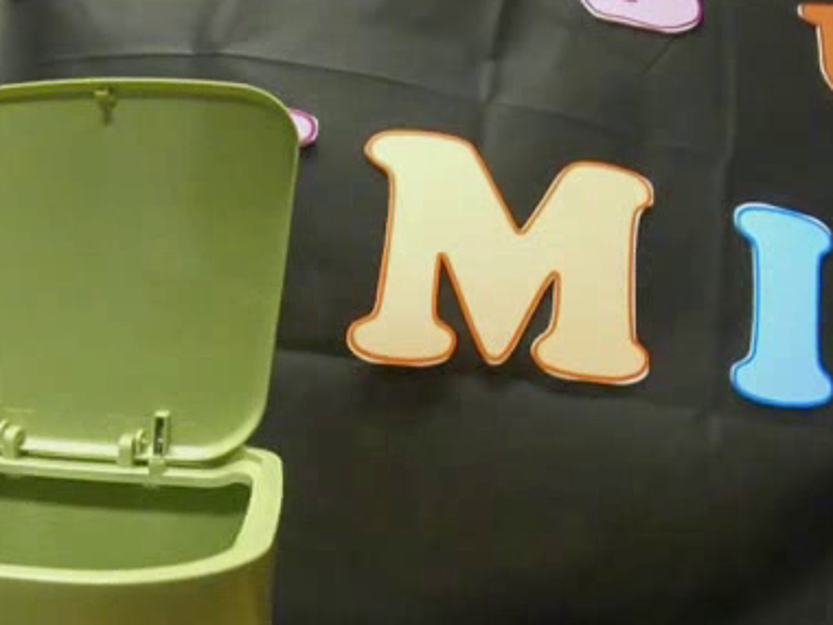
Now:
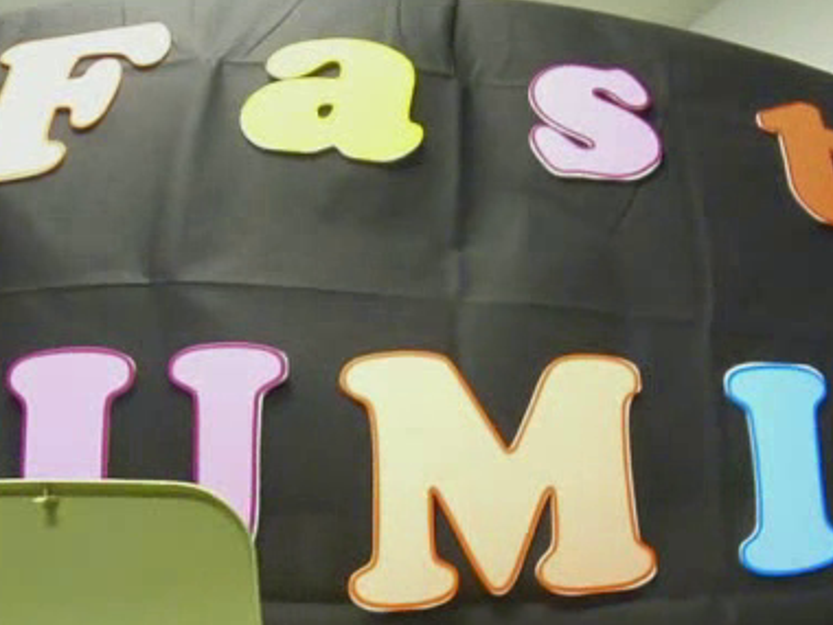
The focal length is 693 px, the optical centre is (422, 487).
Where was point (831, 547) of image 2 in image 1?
[820, 389]
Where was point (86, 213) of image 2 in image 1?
[141, 1]
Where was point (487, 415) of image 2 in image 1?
[503, 199]
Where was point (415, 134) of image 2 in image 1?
out of view
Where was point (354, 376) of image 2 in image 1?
[379, 146]
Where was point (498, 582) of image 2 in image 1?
[494, 351]
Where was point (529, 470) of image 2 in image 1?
[537, 253]
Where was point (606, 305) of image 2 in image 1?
[629, 128]
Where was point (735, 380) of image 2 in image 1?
[745, 216]
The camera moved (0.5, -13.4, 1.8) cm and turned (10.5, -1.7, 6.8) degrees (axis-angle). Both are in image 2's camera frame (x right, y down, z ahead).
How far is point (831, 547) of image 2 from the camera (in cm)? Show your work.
Same point in image 1: (820, 389)
Lens distortion: too large to triangulate
Depth ≈ 73.3 cm
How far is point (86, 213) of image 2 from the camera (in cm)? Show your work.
Same point in image 1: (141, 1)
Lens distortion: too large to triangulate
Depth ≈ 65.8 cm
